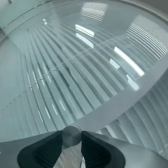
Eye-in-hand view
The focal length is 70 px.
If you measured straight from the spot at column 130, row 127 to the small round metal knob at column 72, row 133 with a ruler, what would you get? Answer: 3.8 inches
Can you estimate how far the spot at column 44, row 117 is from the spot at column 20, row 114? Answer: 3.4 inches
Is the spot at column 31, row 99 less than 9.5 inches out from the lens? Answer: yes
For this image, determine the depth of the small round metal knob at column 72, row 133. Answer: 3.8 inches
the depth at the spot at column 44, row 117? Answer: 5.3 inches
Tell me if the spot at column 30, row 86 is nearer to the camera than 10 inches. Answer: yes
